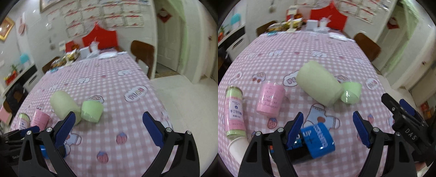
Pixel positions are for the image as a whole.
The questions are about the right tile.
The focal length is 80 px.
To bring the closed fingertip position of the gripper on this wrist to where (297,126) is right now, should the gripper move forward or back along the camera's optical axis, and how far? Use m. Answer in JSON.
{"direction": "back", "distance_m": 0.039}

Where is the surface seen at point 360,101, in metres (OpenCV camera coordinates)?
(0.105, 0.034, 0.259)

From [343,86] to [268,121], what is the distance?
0.689 feet

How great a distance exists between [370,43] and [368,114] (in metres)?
0.667

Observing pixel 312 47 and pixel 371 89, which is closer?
pixel 371 89

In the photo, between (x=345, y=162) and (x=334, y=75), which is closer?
(x=345, y=162)

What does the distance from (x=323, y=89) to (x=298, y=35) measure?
0.502m

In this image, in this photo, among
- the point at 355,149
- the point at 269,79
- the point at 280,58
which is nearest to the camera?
the point at 355,149

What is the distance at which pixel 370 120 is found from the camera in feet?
0.740

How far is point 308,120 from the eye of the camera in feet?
0.626

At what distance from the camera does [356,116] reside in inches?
4.14

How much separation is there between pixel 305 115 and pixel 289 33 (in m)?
0.608

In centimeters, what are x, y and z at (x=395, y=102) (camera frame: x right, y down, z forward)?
(10.3, 1.7, 9.6)

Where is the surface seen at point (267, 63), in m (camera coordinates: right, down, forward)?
(-0.242, -0.110, 0.260)

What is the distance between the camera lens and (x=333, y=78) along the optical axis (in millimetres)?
188

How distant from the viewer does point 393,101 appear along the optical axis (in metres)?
0.099

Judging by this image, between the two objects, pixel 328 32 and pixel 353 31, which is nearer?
pixel 328 32

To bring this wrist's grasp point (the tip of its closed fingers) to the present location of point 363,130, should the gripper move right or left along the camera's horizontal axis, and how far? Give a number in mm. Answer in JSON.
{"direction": "right", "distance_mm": 39}

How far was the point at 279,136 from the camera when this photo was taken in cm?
6.2

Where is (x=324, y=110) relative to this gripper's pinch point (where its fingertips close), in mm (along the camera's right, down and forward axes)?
(-8, 16, 85)

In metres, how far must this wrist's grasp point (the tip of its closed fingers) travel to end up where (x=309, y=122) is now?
0.083

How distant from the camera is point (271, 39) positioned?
38.3 cm

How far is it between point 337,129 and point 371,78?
281 millimetres

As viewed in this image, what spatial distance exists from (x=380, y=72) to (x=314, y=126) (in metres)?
2.375

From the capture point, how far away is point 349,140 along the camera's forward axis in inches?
7.14

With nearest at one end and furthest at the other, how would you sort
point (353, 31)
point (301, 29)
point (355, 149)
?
1. point (355, 149)
2. point (301, 29)
3. point (353, 31)

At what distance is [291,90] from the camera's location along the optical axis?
224mm
